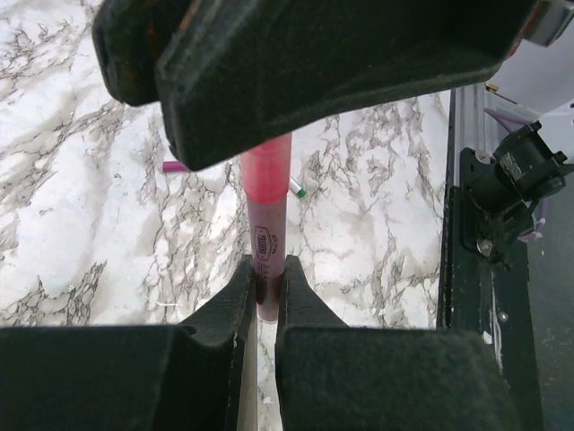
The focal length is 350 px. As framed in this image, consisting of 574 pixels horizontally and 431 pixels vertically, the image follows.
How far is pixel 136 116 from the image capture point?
0.444m

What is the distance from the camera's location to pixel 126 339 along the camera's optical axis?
3.4cm

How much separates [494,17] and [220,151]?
0.228ft

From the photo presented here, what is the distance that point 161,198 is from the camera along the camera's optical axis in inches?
15.84

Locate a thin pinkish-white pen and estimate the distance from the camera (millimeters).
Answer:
(265, 235), 110 millimeters

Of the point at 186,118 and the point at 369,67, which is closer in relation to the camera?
the point at 186,118

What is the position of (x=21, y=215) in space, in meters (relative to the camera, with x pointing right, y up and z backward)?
(-0.271, 0.005, -0.350)

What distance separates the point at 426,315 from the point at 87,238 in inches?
15.59

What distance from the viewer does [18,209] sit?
0.352 m

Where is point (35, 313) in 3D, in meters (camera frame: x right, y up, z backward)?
(-0.231, -0.085, -0.315)

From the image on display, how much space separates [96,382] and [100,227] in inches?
15.02

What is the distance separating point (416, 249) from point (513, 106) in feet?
1.527

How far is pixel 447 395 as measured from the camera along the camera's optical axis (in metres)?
0.032

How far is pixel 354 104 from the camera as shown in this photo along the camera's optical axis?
0.069m

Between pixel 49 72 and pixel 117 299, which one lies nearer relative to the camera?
pixel 117 299

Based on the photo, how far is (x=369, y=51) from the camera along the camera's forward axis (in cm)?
6.7

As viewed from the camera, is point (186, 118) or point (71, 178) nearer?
point (186, 118)

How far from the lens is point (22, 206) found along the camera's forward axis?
0.354 meters
